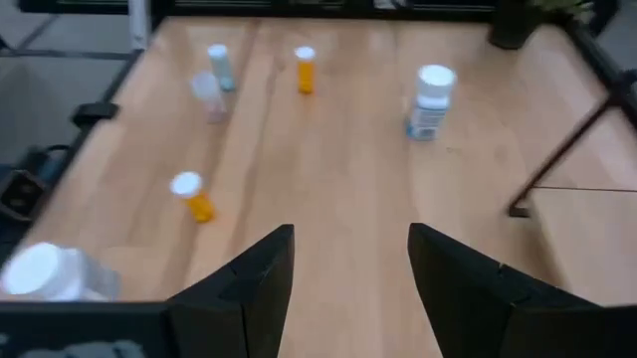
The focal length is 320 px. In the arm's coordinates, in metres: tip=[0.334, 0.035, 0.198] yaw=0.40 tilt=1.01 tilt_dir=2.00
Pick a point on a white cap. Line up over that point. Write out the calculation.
White cap: pixel (436, 78)
Where the gripper would land: (340, 349)
Error right in the picture ≈ 0.113 m
Error up in the picture ≈ 0.257 m
Picture right, in the arm's axes = (cos(yaw), sin(yaw)) = (cos(0.40), sin(0.40)) = (0.921, 0.389)
Picture up, in the arm's axes = (-sin(yaw), cos(yaw)) = (-0.389, 0.921)
Move = error right × picture right + error up × picture up = 0.113 × (0.921, 0.389) + 0.257 × (-0.389, 0.921) = (0.004, 0.281) m
Target = tip + move = (0.334, 0.035) + (0.004, 0.281) = (0.338, 0.316) m
Distance to move = √(0.004² + 0.281²) = 0.281 m
Lined up before moving (within 0.02 m)? 0.281 ≥ 0.02, so no
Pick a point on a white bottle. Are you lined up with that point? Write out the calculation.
White bottle: pixel (52, 272)
Where the gripper would land: (340, 349)
Error right in the picture ≈ -0.210 m
Error up in the picture ≈ 0.035 m
Picture right, in the arm's axes = (cos(yaw), sin(yaw)) = (cos(0.40), sin(0.40)) = (0.921, 0.389)
Picture up, in the arm's axes = (-sin(yaw), cos(yaw)) = (-0.389, 0.921)
Move = error right × picture right + error up × picture up = -0.210 × (0.921, 0.389) + 0.035 × (-0.389, 0.921) = (-0.207, -0.049) m
Target = tip + move = (0.334, 0.035) + (-0.207, -0.049) = (0.127, -0.014) m
Distance to move = √((-0.207)² + (-0.049)²) = 0.213 m
Lined up (within 0.02 m)? 0.213 ≥ 0.02, so no
